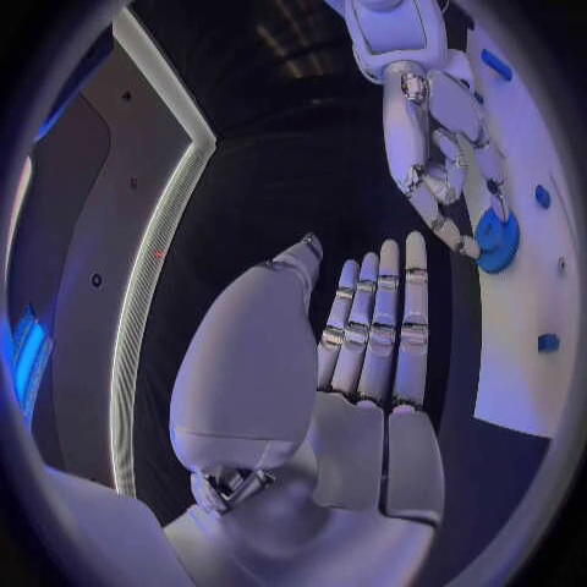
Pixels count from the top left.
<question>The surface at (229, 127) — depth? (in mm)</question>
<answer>1291</answer>
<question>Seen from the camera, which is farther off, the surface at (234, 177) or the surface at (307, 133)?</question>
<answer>surface at (234, 177)</answer>
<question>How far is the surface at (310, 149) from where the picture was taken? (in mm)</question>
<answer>863</answer>
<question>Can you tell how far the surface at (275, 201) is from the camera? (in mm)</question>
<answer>852</answer>
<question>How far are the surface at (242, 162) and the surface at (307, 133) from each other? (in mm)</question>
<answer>530</answer>
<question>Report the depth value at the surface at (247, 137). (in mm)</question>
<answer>1198</answer>
